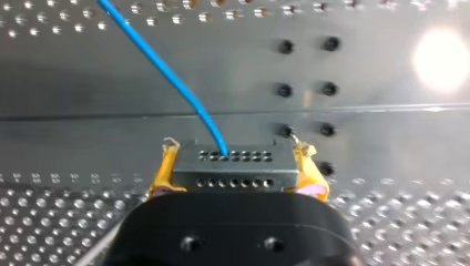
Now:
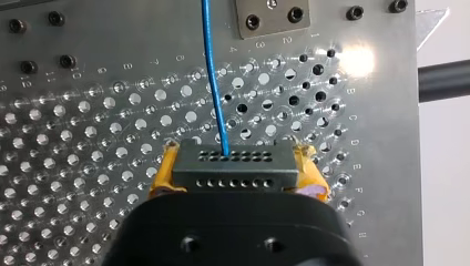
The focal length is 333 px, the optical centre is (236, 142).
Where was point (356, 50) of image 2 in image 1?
out of view
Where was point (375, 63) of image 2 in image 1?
out of view
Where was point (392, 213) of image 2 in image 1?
out of view
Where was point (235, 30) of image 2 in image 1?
out of view
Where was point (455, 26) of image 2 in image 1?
out of view
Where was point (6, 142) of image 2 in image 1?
hidden
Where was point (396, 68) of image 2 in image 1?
out of view
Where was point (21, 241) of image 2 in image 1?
out of view
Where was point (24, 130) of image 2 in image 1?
hidden
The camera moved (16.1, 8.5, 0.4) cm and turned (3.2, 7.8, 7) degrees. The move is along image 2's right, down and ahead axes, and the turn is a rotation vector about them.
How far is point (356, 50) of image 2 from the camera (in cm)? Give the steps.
Match in image 1: out of view, so can't triangulate
Estimated depth ≈ 26.4 cm
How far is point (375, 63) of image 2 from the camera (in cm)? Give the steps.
Match in image 1: out of view, so can't triangulate
Estimated depth ≈ 26.5 cm
